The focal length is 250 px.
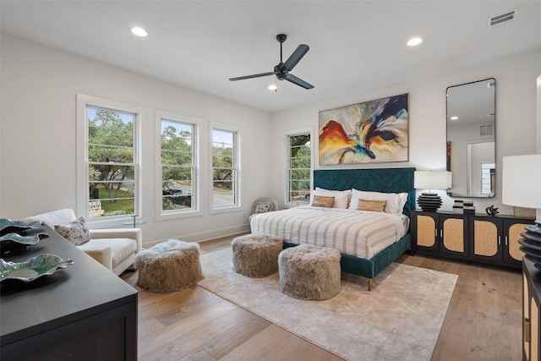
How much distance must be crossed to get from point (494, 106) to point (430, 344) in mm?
3595

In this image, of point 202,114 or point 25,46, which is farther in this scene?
point 202,114

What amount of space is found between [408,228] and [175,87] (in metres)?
4.76

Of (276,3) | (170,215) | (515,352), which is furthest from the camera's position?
(170,215)

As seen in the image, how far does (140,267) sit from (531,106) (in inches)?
213

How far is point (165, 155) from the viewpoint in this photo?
4.56 metres

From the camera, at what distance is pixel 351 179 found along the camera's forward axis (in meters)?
5.00

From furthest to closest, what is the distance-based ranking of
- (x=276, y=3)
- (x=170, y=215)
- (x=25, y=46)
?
(x=170, y=215) > (x=25, y=46) > (x=276, y=3)

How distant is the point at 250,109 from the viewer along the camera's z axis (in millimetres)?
6016

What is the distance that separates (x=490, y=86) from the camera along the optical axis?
3.69m

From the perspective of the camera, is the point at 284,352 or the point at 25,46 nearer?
the point at 284,352

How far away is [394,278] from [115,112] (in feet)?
15.5

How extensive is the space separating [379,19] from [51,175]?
175 inches

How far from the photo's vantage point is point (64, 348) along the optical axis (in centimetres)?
62

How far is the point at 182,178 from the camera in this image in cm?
482

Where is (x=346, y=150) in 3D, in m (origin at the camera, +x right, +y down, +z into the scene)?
(1.56, -0.61, 5.15)

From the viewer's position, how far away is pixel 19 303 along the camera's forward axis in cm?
67

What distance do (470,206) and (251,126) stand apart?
4479mm

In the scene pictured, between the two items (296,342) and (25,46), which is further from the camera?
(25,46)

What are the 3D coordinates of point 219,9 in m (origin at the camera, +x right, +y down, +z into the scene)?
(-0.53, -1.76, 2.56)

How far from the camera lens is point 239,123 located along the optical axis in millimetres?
5742

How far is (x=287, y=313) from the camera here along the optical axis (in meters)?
2.32

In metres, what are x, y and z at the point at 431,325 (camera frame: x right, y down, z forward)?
(1.37, 1.23, 2.11)
